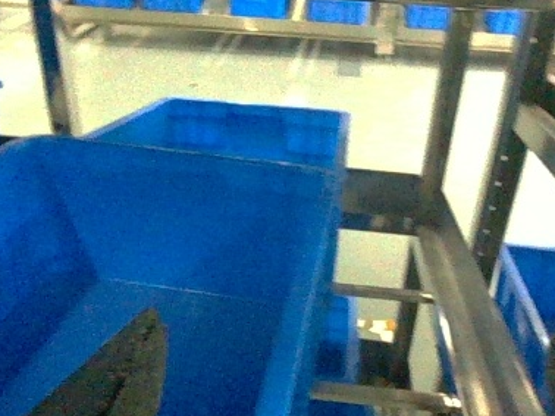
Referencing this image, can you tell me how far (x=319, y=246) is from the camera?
0.434 meters

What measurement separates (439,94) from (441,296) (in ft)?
1.104

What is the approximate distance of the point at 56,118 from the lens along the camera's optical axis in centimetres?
102.1

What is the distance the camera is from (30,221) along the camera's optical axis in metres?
0.612

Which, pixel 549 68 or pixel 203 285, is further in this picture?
pixel 549 68

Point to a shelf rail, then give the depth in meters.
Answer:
[467,346], 0.640 meters

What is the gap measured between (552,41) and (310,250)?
1.941 feet

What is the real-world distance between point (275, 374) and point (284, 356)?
0.016 m

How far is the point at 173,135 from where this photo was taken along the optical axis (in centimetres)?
101.6

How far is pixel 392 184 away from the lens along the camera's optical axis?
998mm

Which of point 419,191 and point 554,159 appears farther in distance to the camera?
point 419,191

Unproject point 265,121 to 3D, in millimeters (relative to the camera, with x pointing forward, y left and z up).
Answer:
(1017, 23, 149)

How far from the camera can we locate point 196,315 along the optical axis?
24.03 inches

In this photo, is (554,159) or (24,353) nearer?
(24,353)

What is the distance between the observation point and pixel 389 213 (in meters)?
0.990

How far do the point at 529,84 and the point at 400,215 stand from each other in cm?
28.8

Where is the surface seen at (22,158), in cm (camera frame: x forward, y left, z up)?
(58.9, 25.2, 4.9)

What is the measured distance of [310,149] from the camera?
101.4cm
